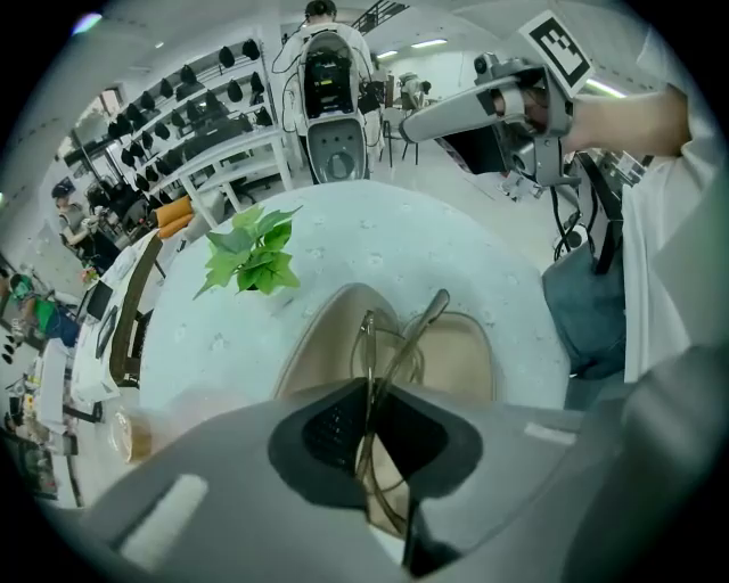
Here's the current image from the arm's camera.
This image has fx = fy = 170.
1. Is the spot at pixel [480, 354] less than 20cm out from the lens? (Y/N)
Y
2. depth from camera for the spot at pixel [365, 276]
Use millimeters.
Maybe 199mm.
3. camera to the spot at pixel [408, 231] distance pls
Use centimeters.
24.3cm from the camera.
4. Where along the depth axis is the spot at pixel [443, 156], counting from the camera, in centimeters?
I'd estimate 241.5cm.
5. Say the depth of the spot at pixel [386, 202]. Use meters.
That's 0.289m.
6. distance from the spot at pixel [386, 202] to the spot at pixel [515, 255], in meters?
My estimate is 0.238m.
